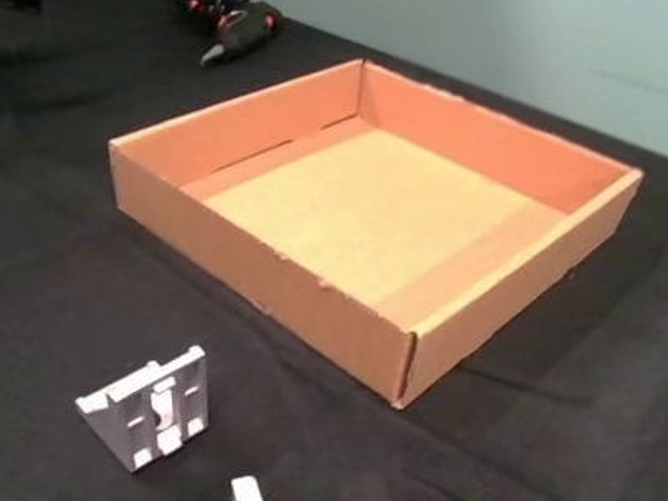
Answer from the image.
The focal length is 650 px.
Input: Report the depth value at the spot at pixel column 475, row 169.
Output: Roughly 0.430 m
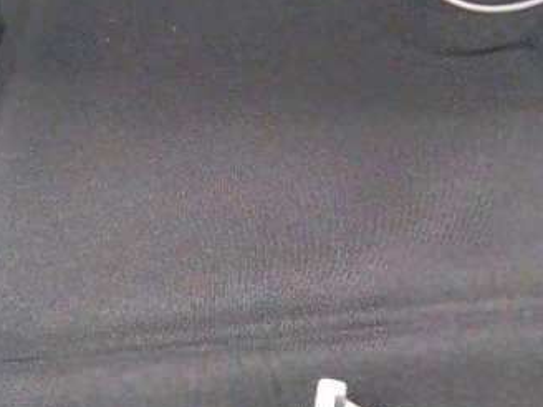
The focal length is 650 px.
Input: Report the depth value at the spot at pixel column 139, row 35.
Output: Roughly 0.312 m
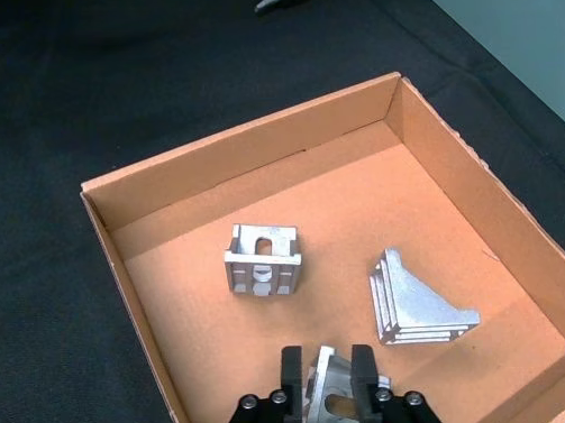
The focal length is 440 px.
Input: Report the depth value at the spot at pixel column 417, row 58.
Output: Roughly 0.345 m
